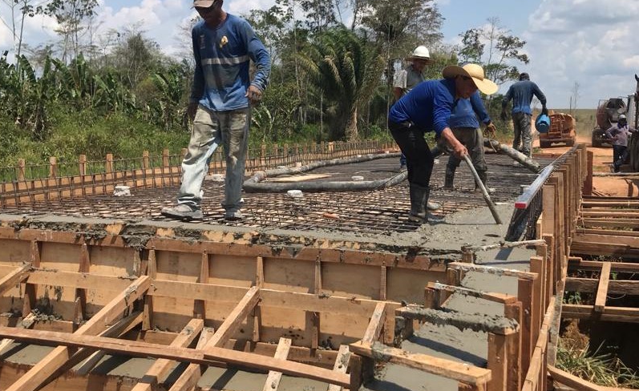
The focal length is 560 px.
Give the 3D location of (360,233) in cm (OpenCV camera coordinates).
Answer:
(31, 29, 420)

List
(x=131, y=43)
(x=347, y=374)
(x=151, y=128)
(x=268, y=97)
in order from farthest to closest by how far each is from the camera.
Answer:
1. (x=131, y=43)
2. (x=268, y=97)
3. (x=151, y=128)
4. (x=347, y=374)

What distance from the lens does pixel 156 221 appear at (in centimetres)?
461

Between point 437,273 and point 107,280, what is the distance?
2.49 metres

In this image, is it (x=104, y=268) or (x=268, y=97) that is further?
(x=268, y=97)

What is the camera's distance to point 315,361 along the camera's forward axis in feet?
13.3

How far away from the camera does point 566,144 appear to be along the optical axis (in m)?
24.8

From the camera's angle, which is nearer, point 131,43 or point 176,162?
point 176,162

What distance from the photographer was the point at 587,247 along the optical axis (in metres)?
6.51

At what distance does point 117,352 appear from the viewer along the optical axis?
11.1 feet

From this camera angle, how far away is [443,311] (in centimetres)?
258

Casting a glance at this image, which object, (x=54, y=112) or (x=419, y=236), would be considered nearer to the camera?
(x=419, y=236)

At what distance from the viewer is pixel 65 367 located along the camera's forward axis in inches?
143

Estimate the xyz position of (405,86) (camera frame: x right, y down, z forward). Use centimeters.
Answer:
(118, -150, 762)

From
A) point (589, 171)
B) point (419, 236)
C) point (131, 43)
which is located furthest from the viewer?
point (131, 43)

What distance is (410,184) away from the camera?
4.62 meters

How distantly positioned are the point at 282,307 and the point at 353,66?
20015 mm

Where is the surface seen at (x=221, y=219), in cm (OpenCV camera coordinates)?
(-83, 21, 481)

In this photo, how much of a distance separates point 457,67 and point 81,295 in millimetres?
3449

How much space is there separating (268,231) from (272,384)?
1141mm

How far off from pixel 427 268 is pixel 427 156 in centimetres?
109

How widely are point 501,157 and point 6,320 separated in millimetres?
10244

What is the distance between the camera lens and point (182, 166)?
4.58 meters
